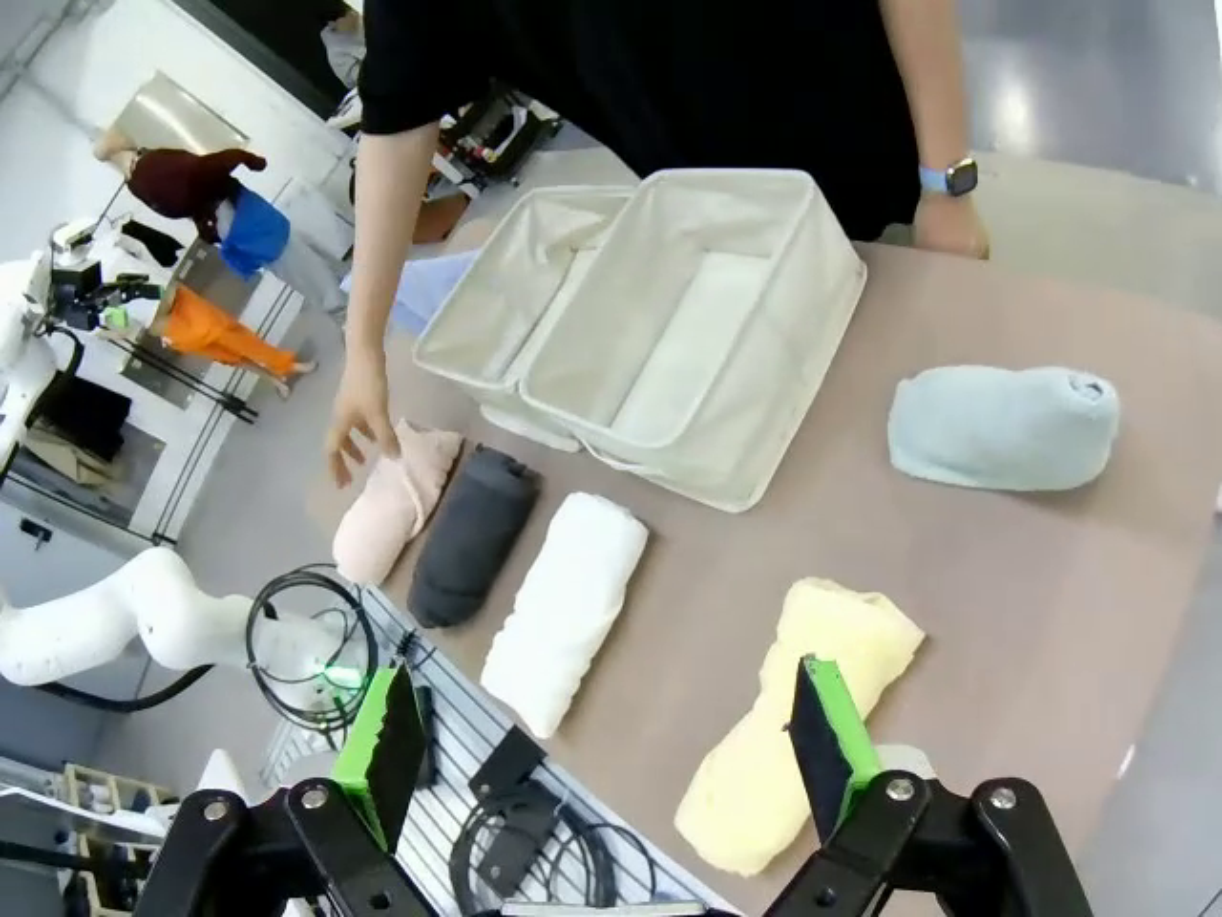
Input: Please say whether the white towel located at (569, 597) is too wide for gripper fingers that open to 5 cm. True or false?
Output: true
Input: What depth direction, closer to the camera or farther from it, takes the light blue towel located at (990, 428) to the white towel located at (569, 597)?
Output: farther
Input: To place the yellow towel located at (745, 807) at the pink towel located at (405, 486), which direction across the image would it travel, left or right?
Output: left
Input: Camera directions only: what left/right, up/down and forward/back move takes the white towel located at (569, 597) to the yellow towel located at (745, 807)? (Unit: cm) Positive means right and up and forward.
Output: 13.0, -12.2, -17.0
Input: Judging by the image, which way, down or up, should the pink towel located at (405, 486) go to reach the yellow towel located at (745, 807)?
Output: down
